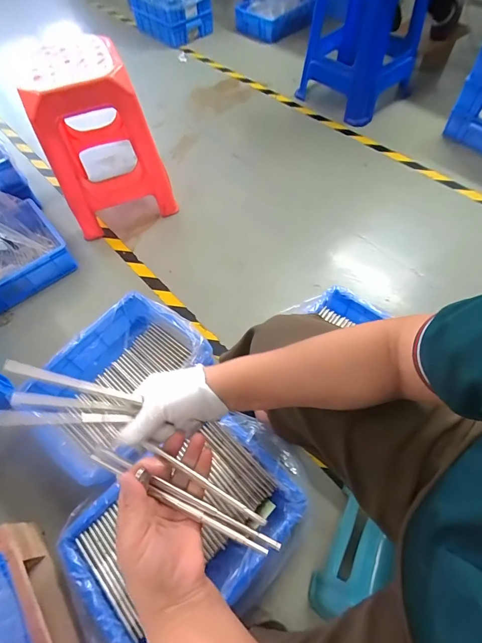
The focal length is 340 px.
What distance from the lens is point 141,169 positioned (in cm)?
116.5

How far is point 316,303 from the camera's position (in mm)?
904

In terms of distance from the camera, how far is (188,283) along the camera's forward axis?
138.7cm

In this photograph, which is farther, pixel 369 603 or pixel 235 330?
pixel 235 330

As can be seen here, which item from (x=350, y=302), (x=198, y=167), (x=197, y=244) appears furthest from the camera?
(x=198, y=167)

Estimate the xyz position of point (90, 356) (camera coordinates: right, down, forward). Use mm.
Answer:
(-407, 96, 913)

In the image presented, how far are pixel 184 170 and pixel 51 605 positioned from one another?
58.19 inches

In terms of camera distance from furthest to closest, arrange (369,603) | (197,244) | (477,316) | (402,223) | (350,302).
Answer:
(197,244)
(402,223)
(350,302)
(369,603)
(477,316)

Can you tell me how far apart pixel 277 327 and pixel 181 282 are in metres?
0.989

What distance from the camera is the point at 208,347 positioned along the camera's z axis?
33.73 inches

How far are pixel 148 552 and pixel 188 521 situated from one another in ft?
0.171

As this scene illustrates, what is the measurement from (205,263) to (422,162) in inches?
36.43

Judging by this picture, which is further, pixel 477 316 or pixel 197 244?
pixel 197 244

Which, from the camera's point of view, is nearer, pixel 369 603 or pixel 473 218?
pixel 369 603

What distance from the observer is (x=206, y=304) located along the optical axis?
1.407 metres

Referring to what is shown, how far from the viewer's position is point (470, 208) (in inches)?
45.75

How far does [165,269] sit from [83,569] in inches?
39.53

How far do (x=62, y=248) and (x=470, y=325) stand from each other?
1.175 metres

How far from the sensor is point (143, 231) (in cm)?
132.3

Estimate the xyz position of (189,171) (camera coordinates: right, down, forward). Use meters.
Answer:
(-0.229, -0.662, 1.490)

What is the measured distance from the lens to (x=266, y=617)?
0.673 m

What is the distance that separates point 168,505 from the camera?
1.114 ft

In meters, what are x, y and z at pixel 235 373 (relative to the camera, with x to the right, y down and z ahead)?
(-0.006, 0.056, 0.359)
